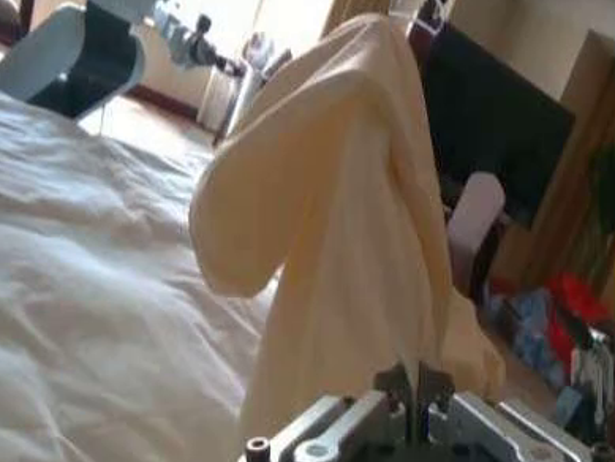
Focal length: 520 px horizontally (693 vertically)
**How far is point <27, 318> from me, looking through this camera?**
Roughly 760 millimeters

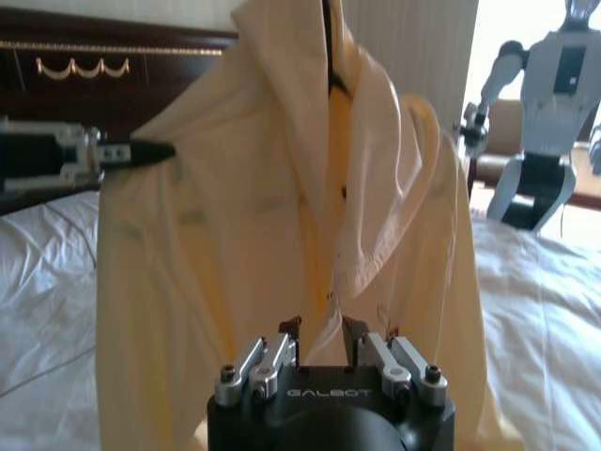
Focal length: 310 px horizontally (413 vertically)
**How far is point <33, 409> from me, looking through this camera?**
Roughly 517 millimeters

